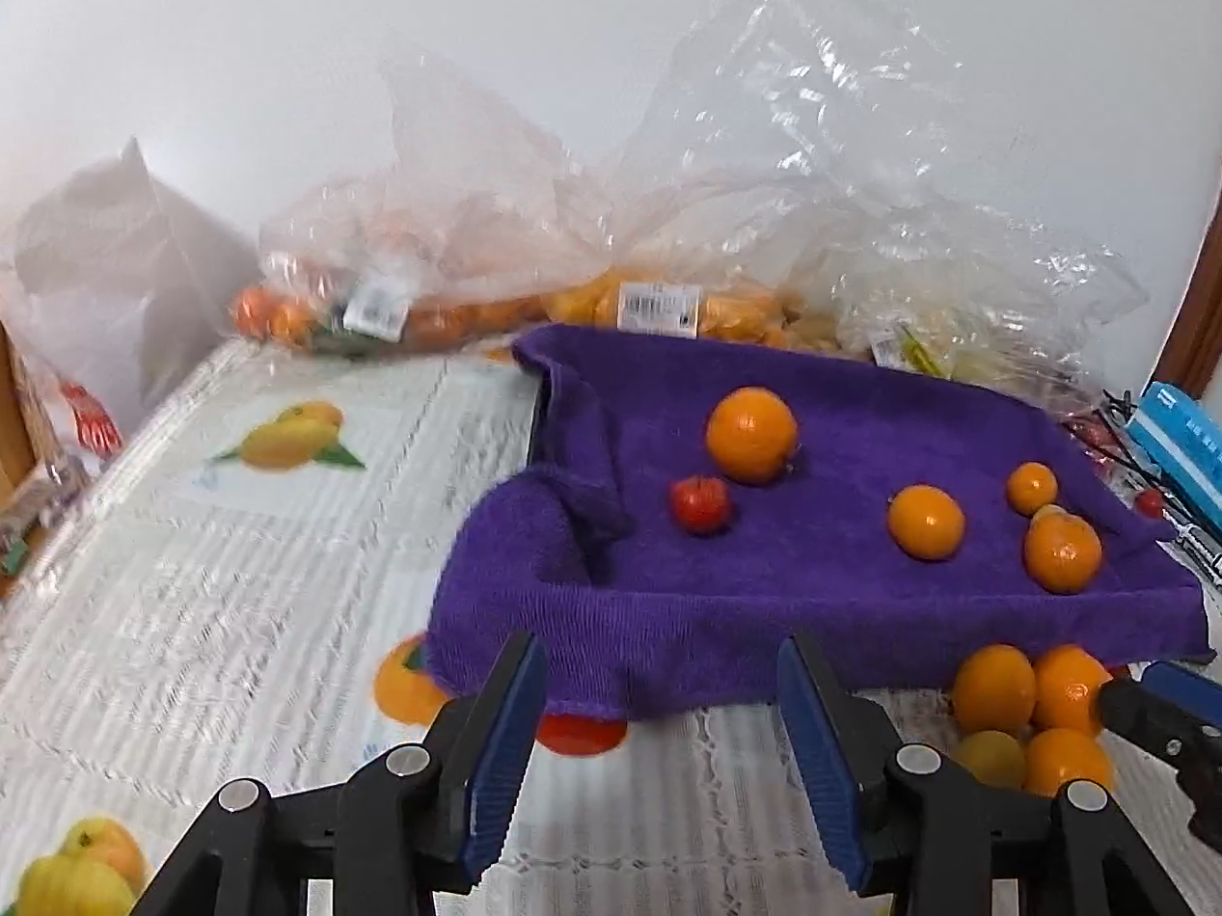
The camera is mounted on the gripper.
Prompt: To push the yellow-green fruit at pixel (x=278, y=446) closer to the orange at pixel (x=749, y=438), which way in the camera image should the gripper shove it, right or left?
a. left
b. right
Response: b.

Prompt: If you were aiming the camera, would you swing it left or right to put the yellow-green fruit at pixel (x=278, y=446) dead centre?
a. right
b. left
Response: b.

